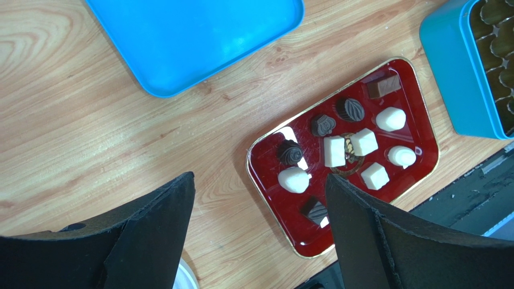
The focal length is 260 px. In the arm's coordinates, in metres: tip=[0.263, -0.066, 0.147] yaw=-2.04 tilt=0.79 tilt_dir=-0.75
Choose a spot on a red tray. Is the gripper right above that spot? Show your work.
Red tray: at (418, 123)
Where the gripper would land: (224, 148)
Gap right in the image ≈ 0.258 m
Gap up in the image ≈ 0.026 m
Image right, in the arm's axes = (cos(yaw), sin(yaw)) = (cos(-2.04), sin(-2.04)) = (-0.452, -0.892)
Image up, in the arm's axes = (-sin(yaw), cos(yaw)) = (0.892, -0.452)
Move = gap right × image right + gap up × image up = 0.258 × (-0.452, -0.892) + 0.026 × (0.892, -0.452) = (-0.093, -0.242) m
New position = tip + move = (0.263, -0.066) + (-0.093, -0.242) = (0.170, -0.308) m
Length of the move = √((-0.093)² + (-0.242)²) = 0.259 m
Lined up (within 0.02 m)? 0.259 ≥ 0.02, so no
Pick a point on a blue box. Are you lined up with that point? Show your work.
Blue box: at (446, 66)
Where the gripper would land: (224, 148)
Gap right in the image ≈ 0.279 m
Gap up in the image ≈ 0.100 m
Image right, in the arm's axes = (cos(yaw), sin(yaw)) = (cos(-2.04), sin(-2.04)) = (-0.452, -0.892)
Image up, in the arm's axes = (-sin(yaw), cos(yaw)) = (0.892, -0.452)
Move = gap right × image right + gap up × image up = 0.279 × (-0.452, -0.892) + 0.100 × (0.892, -0.452) = (-0.037, -0.294) m
New position = tip + move = (0.263, -0.066) + (-0.037, -0.294) = (0.226, -0.360) m
Length of the move = √((-0.037)² + (-0.294)²) = 0.296 m
Lined up (within 0.02 m)? 0.296 ≥ 0.02, so no
